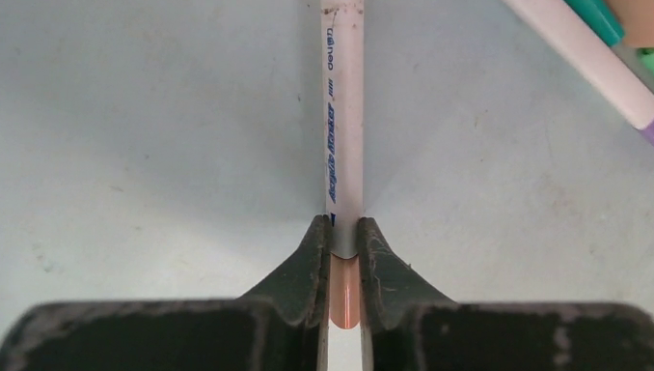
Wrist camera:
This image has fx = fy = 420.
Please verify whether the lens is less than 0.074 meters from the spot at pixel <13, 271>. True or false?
False

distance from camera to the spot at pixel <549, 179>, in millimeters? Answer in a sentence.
The distance from the camera to the spot at pixel <549, 179> is 161 millimeters.

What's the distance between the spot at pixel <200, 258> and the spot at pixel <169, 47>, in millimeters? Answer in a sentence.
The vector from the spot at pixel <200, 258> to the spot at pixel <169, 47> has a length of 74 millimeters.

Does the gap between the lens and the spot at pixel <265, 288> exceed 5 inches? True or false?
False

